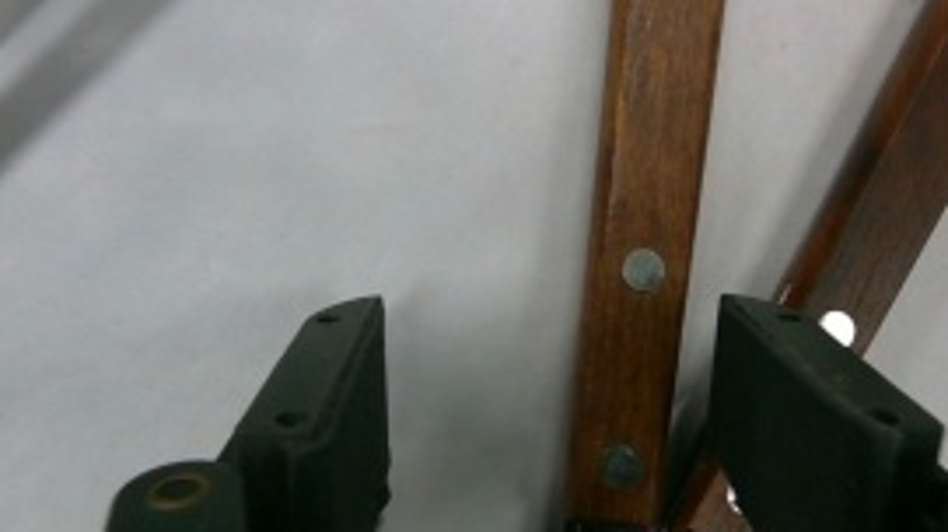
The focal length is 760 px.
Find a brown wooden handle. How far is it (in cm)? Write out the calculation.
Pixel: (610, 393)
Endpoints: (596, 194), (697, 206)
Span in the image = √((697 - 596)² + (206 - 194)²) = 102 px
Physical span ≈ 1.4 cm
Distance = focal length · physical span / span in the image = 760 · 1.4 / 102 = 10.4 cm
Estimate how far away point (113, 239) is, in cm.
11.0
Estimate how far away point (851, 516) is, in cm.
6.8
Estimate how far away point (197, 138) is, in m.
0.111
